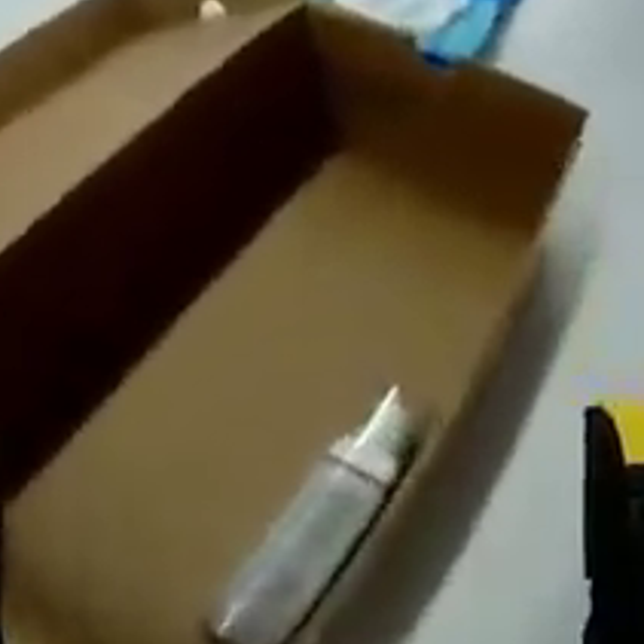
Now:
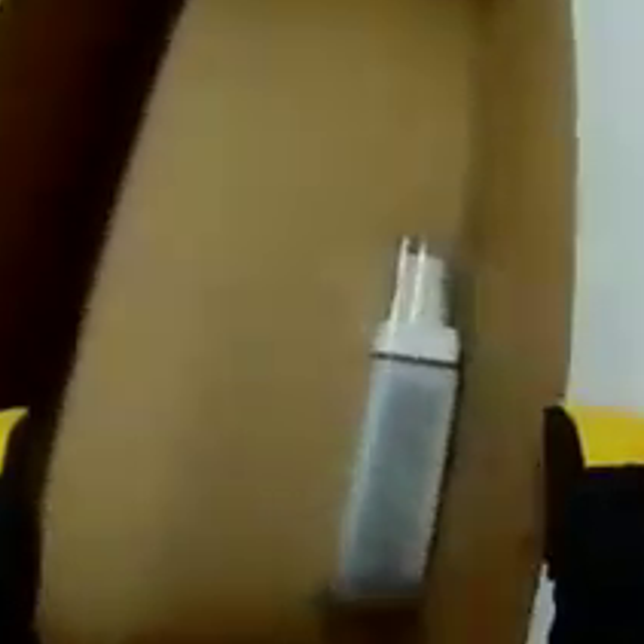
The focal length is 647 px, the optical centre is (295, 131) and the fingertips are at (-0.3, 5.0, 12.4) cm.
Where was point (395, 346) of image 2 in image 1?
[350, 458]
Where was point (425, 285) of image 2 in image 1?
[388, 424]
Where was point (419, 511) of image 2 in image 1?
[306, 585]
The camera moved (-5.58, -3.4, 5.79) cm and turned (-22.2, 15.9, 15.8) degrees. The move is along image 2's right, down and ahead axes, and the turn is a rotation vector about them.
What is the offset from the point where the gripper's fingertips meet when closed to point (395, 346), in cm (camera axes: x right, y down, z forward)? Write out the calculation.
In image 1: (350, 458)
Lens distortion: noticeable, but triangulation still works here
Without the rotation = (350, 458) rotated by (22.2, -15.9, -15.8) degrees = (219, 185)
Disparity in x = 219 - 395 = -176 px
Pixels from centre = 219 - 295 = -76 px
Depth = (focal length * move right - pixels from centre * move ahead) / disparity = (647 * (-5.58) - (-76) * 5.79) / (-176) = (-3610.26 - (-440.04)) / (-176) = -3170.22 / (-176) = 18.0 cm
Right of the camera ~ 2.9 cm
Down from the camera ~ 6.3 cm
Offset = (right, down, depth) - fingertips = (2.9, 6.3, 18.0) - (-0.3, 5.0, 12.4) = (3.2, 1.3, 5.6) cm
Would closing now pinch that exact spot? no
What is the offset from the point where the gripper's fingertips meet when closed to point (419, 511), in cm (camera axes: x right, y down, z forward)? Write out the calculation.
In image 1: (306, 585)
Lens distortion: too large to triangulate
Depth by eye ~ 16.0 cm
Right of the camera ~ 3.6 cm
Down from the camera ~ 10.9 cm
Offset = (right, down, depth) - fingertips = (3.6, 10.9, 16.0) - (-0.3, 5.0, 12.4) = (3.9, 5.9, 3.6) cm
Would closing now pinch that exact spot? no
